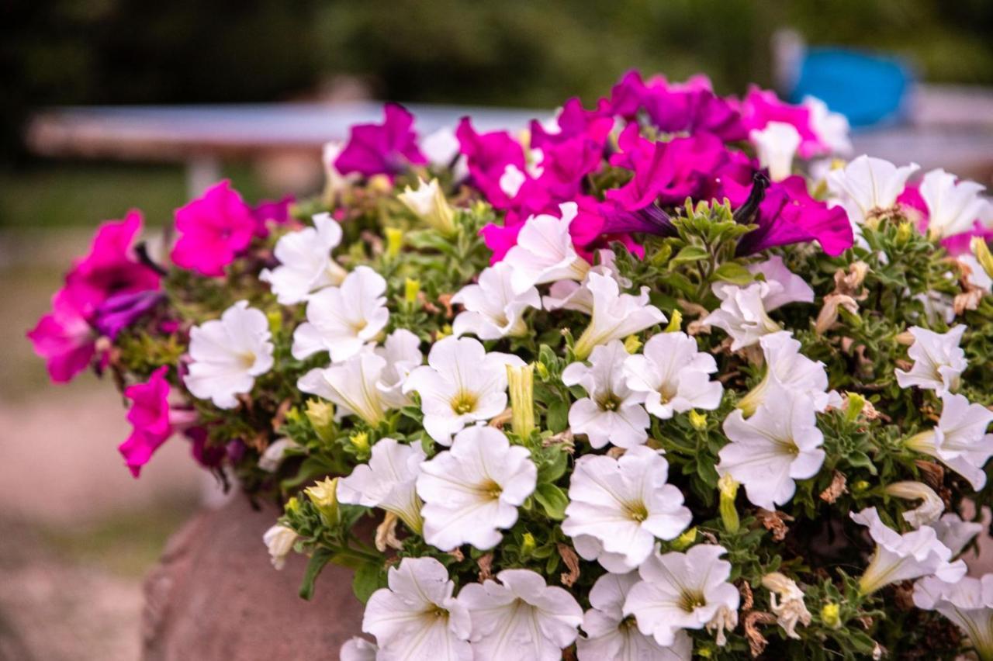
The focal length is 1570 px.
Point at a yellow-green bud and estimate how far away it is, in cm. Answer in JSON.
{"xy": [521, 398], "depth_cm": 76.9}
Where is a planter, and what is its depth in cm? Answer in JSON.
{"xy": [241, 596], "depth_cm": 91.7}
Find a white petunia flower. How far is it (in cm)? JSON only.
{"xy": [624, 503], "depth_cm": 75.8}
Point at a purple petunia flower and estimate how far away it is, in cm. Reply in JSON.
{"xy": [382, 146], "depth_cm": 101.5}
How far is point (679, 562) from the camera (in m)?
0.752
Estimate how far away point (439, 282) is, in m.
0.906
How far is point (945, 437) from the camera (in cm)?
78.2
